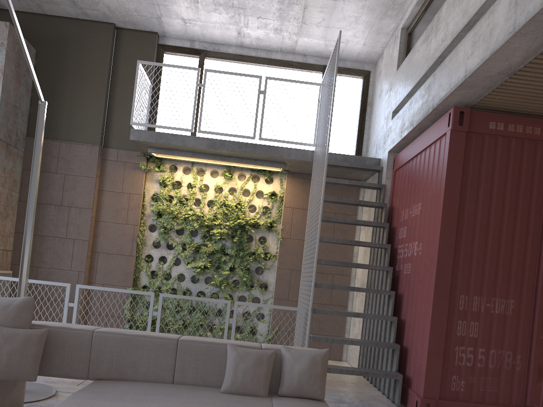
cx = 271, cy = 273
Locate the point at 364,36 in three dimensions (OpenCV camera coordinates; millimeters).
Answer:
(1404, -3592, 7053)

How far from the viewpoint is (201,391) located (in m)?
3.25

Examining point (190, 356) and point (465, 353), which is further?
point (465, 353)

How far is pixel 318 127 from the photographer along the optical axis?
6.57 metres

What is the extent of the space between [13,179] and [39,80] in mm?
1666

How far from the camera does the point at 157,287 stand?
7638 mm

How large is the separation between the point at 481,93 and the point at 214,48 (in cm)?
493

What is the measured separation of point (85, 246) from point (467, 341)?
573cm

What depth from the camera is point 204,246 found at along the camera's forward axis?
25.2ft

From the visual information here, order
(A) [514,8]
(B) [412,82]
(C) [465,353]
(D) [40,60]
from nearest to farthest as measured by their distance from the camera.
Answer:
1. (A) [514,8]
2. (C) [465,353]
3. (B) [412,82]
4. (D) [40,60]

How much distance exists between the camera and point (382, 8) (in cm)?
630

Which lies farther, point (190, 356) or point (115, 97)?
point (115, 97)

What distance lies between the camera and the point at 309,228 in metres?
6.25

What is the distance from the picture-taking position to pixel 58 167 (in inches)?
290

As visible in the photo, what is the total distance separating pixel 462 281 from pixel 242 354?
8.20ft

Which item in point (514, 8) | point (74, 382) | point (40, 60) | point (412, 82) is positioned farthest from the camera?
point (40, 60)

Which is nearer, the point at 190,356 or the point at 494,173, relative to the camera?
the point at 190,356

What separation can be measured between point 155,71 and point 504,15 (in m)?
5.73

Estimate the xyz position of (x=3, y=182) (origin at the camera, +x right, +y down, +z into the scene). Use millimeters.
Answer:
(-3954, -1350, 6859)

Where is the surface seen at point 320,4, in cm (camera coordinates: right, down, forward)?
(66, -368, 636)

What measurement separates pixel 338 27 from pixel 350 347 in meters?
4.87

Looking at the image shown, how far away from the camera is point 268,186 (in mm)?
7757

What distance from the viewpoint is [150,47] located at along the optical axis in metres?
7.58
